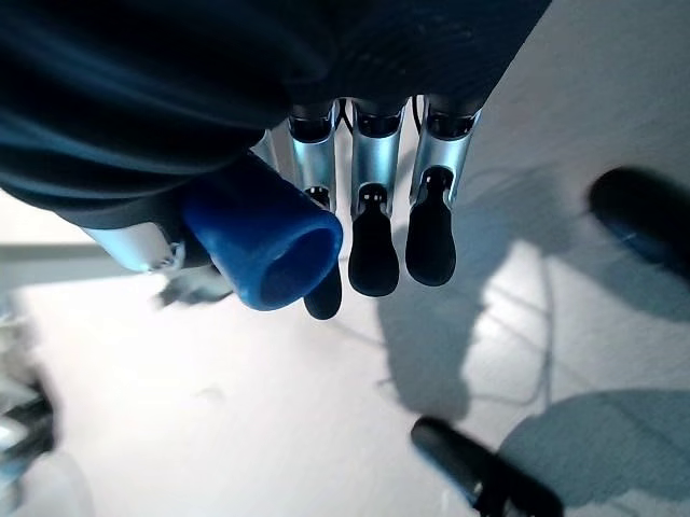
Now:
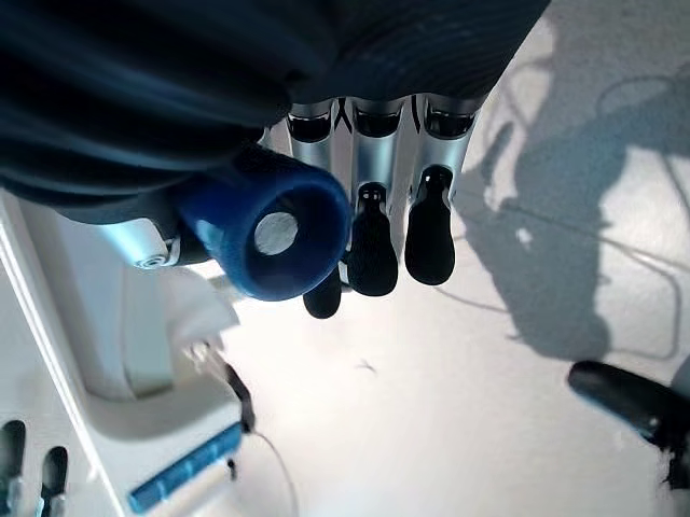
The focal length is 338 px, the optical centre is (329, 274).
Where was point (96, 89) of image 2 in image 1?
on the gripper
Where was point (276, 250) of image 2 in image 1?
moved
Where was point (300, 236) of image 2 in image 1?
moved
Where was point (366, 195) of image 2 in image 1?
on the gripper
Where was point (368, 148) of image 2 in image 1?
on the gripper
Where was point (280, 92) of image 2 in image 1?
on the gripper
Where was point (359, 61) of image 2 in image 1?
on the gripper
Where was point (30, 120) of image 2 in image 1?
on the gripper
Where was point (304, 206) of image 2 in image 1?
moved
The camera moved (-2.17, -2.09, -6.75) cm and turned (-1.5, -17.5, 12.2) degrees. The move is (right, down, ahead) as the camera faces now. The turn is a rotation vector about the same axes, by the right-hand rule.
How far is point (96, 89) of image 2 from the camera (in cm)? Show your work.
In image 1: it moves with the camera, so can't triangulate
Depth by eye: about 4.3 cm
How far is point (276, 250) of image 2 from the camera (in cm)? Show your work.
In image 1: it moved, so can't triangulate
Depth by eye: about 8.5 cm
